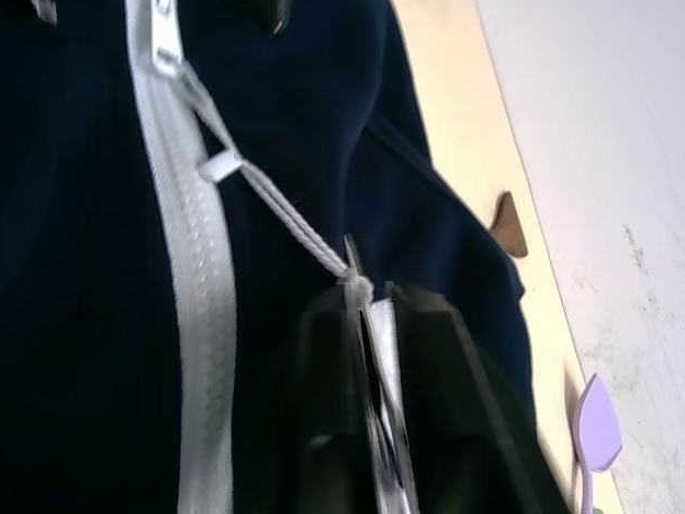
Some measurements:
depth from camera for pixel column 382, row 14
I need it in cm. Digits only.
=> 16.8
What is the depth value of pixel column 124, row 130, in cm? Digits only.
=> 9.7
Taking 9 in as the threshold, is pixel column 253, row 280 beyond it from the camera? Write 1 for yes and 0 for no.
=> 0
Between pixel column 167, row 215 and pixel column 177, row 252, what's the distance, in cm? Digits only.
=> 0.9
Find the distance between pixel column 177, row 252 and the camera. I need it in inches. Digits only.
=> 3.6
